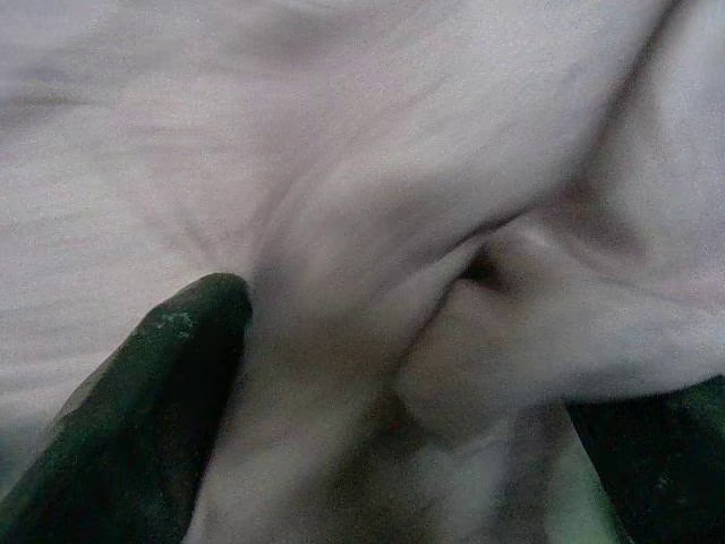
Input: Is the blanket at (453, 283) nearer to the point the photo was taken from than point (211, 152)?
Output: Yes.
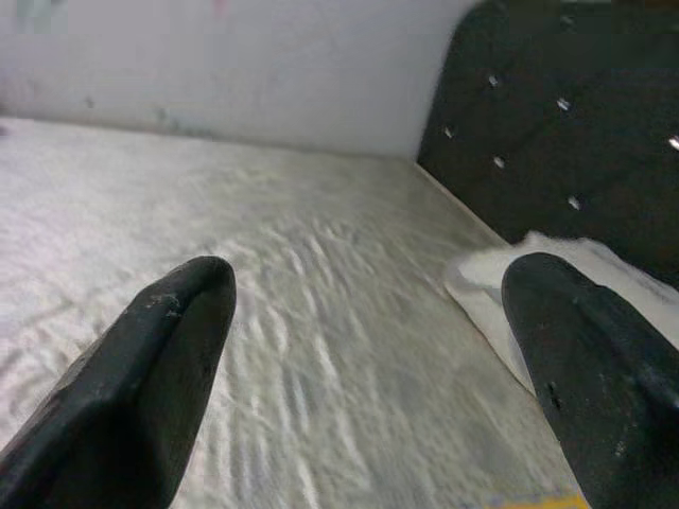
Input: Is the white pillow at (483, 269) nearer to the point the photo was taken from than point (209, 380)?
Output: No.
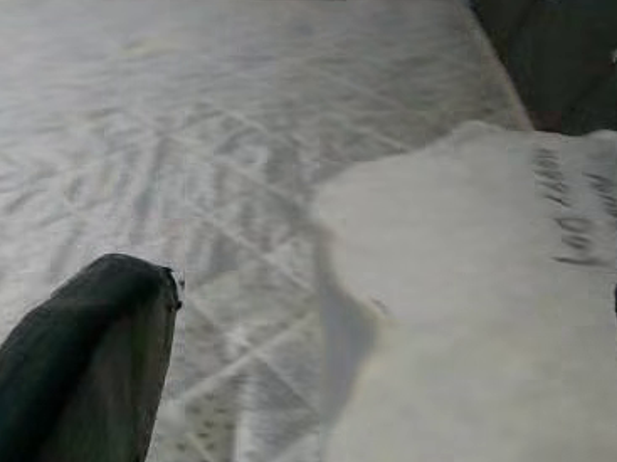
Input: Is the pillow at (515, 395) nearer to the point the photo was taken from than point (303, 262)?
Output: Yes.
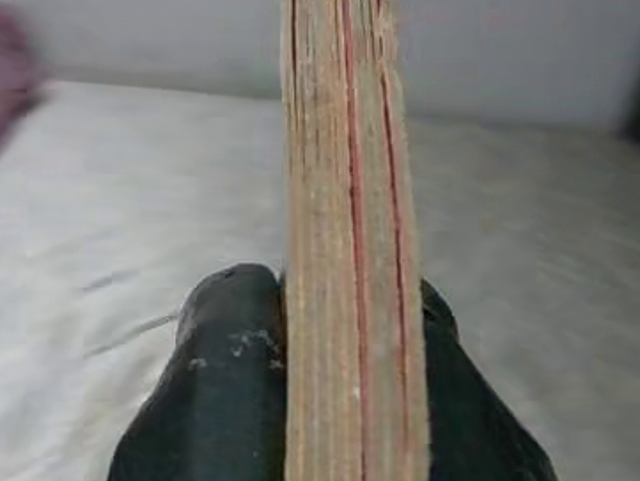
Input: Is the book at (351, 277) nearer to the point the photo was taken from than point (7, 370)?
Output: Yes.
